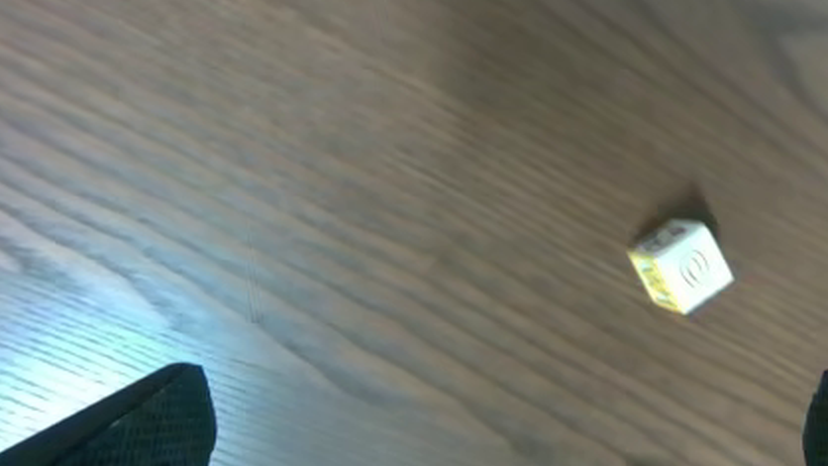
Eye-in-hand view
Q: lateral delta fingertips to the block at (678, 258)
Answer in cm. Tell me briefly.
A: Maybe 7.9 cm to the right.
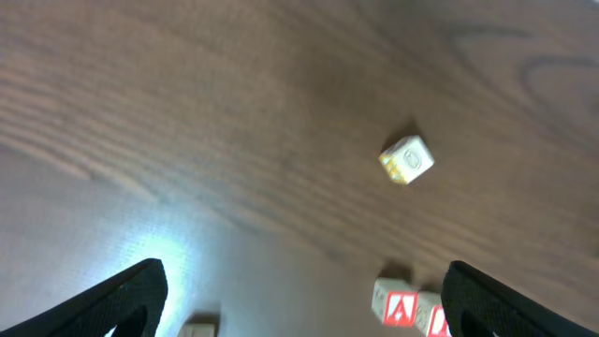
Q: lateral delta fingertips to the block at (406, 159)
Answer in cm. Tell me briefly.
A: Maybe 9.3 cm to the right.
